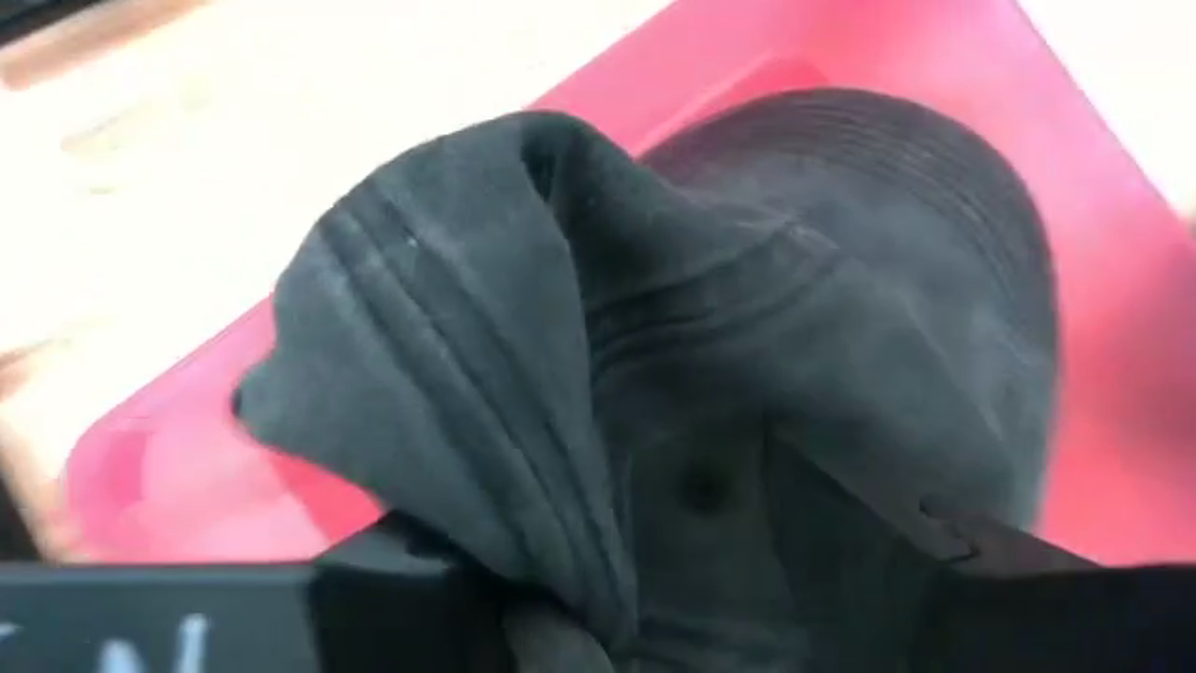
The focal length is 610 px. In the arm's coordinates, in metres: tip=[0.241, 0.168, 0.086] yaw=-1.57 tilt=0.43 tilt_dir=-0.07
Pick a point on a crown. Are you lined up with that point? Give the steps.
Crown: pixel (569, 559)
Where the gripper would land: (658, 447)
Error right in the image ≈ -0.015 m
Error up in the image ≈ -0.009 m
Image right, in the arm's axes = (cos(yaw), sin(yaw)) = (cos(-1.57), sin(-1.57)) = (0.001, -1.000)
Image up, in the arm's axes = (-sin(yaw), cos(yaw)) = (1.000, 0.001)
Move = error right × image right + error up × image up = -0.015 × (0.001, -1.000) + (-0.009) × (1.000, 0.001) = (-0.009, 0.015) m
New position = tip + move = (0.241, 0.168) + (-0.009, 0.015) = (0.232, 0.183) m
Length of the move = √((-0.009)² + 0.015²) = 0.017 m
Lined up (within 0.02 m)? 0.017 < 0.02, so yes
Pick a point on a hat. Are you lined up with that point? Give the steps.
Hat: pixel (542, 374)
Where the gripper would land: (658, 447)
Error right in the image ≈ -0.018 m
Error up in the image ≈ 0.013 m
Image right, in the arm's axes = (cos(yaw), sin(yaw)) = (cos(-1.57), sin(-1.57)) = (0.001, -1.000)
Image up, in the arm's axes = (-sin(yaw), cos(yaw)) = (1.000, 0.001)
Move = error right × image right + error up × image up = -0.018 × (0.001, -1.000) + 0.013 × (1.000, 0.001) = (0.013, 0.018) m
New position = tip + move = (0.241, 0.168) + (0.013, 0.018) = (0.254, 0.186) m
Length of the move = √(0.013² + 0.018²) = 0.022 m
Lined up (within 0.02 m)? 0.022 ≥ 0.02, so no
